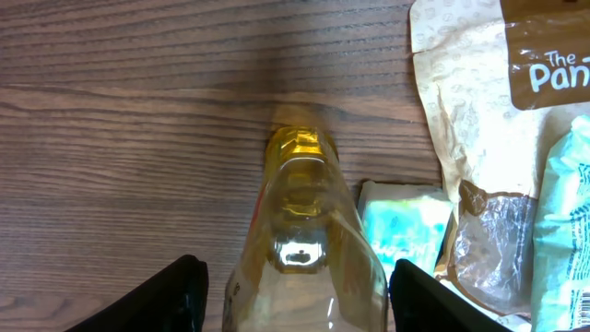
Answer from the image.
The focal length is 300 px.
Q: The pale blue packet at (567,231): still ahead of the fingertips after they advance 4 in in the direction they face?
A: no
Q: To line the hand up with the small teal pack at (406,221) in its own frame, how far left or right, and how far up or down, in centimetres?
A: Go 6.5 cm to the right and 3.3 cm down.
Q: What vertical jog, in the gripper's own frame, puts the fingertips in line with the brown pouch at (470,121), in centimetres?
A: In the gripper frame, the vertical correction needed to align with the brown pouch at (470,121) is 2.5 cm up.
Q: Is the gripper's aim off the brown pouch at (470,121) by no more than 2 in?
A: no
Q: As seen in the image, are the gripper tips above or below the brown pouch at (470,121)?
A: In the image, the gripper tips are below the brown pouch at (470,121).
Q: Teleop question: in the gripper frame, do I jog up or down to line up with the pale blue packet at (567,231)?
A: It's down in the gripper's frame.
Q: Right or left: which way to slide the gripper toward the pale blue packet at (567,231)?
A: Easy: right.
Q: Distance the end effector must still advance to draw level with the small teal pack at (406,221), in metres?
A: About 0.072 m along the axis.
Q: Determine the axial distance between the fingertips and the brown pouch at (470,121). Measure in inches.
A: Roughly 3.1 in ahead of the tips.
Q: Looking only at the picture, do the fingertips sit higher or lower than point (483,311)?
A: In the picture, the fingertips appear higher than point (483,311).
